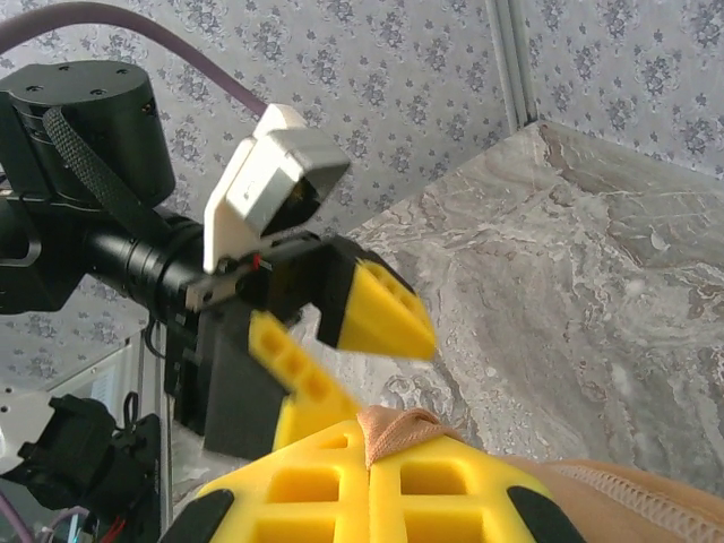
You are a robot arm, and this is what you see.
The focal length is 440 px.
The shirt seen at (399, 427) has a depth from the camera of 8.3 centimetres.
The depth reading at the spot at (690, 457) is 32.7 centimetres.
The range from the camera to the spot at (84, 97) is 18.1 centimetres.
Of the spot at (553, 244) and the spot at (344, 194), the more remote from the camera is the spot at (344, 194).
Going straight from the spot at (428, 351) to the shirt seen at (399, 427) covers 15.8 centimetres.
